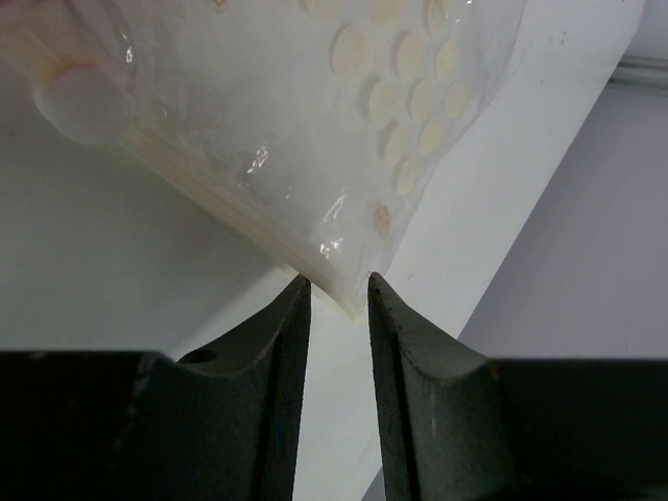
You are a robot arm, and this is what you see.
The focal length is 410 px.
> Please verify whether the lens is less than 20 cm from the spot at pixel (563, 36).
no
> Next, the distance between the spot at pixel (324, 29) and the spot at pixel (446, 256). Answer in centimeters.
19.3
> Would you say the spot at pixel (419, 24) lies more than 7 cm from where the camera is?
yes
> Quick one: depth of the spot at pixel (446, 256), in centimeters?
29.2
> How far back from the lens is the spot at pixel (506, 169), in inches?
12.6
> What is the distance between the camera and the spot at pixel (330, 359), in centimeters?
22.7
